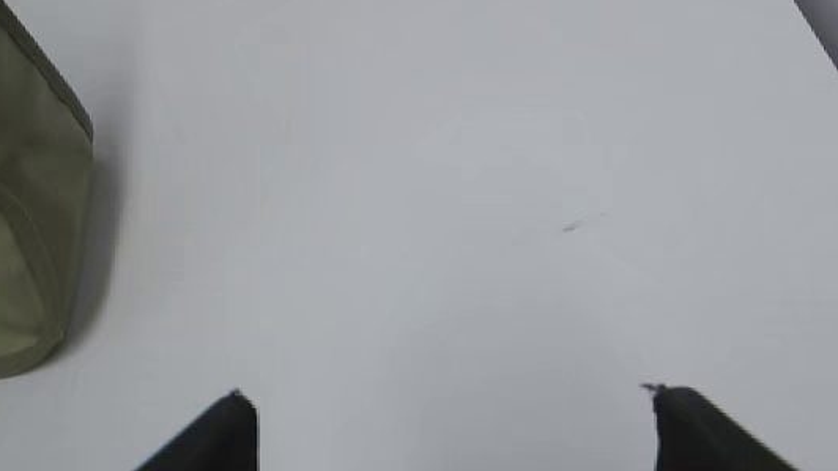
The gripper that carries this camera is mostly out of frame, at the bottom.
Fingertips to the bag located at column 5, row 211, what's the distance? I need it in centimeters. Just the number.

30.5

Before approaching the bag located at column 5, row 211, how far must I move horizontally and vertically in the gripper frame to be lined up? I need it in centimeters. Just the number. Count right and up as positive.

(-19.5, -3.6)

